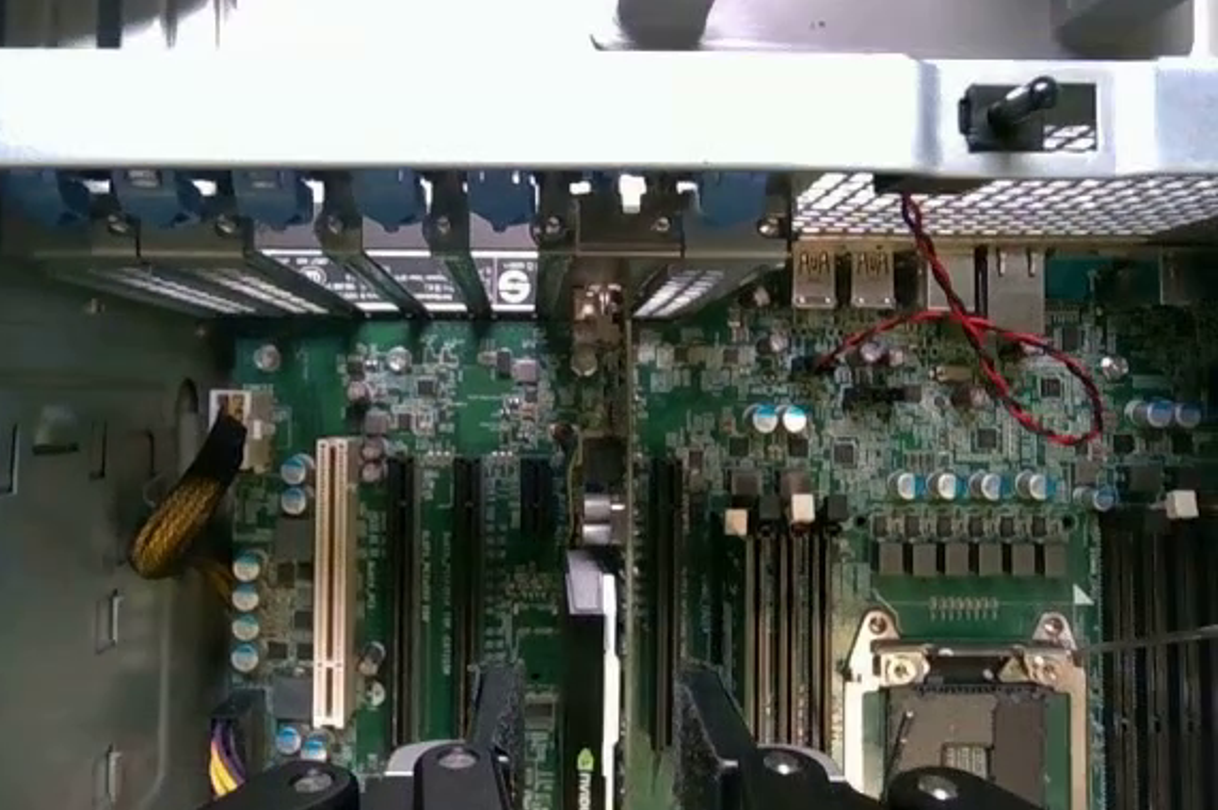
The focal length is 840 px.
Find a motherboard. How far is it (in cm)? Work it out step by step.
Pixel: (888, 563)
Opposite edges: (230, 618), (1128, 551)
Apparent size = sqrt((1128 - 230)**2 + (618 - 551)**2) = 900 px
Actual size ~ 28.4 cm
Depth = focal length * actual size / apparent size = 840 * 28.4 / 900 = 26.5 cm
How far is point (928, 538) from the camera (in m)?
0.265
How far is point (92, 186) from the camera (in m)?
0.154
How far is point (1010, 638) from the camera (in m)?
0.264
